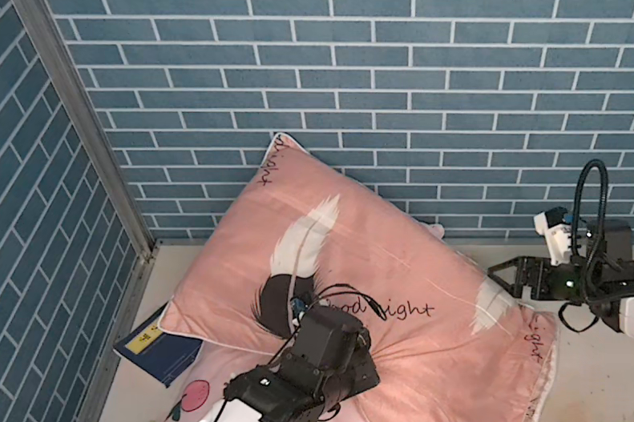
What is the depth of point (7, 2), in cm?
84.7
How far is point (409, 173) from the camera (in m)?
1.139
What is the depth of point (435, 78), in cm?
98.4
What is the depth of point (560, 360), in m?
1.044
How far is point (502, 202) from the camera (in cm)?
120.3
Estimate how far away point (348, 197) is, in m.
1.015
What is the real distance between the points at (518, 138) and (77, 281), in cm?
81.5
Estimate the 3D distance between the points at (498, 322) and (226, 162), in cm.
58.9
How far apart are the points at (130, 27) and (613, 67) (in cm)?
77.3
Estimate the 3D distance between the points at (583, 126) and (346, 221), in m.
0.463
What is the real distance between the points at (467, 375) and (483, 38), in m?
0.533
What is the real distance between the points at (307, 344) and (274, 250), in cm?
35.0
